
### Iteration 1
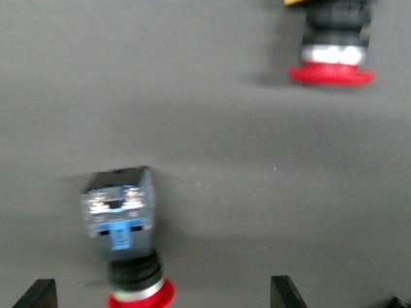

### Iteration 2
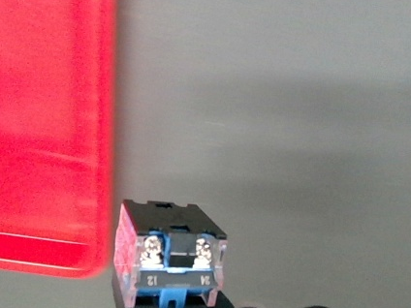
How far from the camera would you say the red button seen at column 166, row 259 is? 11.5 centimetres.
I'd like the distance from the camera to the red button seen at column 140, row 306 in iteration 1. 21.4 centimetres.
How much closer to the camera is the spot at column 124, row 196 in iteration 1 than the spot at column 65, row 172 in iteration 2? 16.9 centimetres.
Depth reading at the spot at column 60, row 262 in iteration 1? 23.3 centimetres.
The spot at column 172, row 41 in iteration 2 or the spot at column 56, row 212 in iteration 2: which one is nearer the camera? The spot at column 172, row 41 in iteration 2.
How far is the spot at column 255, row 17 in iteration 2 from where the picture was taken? 30.4 centimetres.
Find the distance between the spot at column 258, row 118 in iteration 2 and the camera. 33.8 centimetres.
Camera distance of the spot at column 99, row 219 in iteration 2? 37.4 centimetres.
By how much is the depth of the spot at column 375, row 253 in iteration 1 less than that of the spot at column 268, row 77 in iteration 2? 7.7 centimetres.
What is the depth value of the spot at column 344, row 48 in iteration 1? 17.1 centimetres.
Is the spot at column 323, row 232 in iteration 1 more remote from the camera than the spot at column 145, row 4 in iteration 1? Yes.
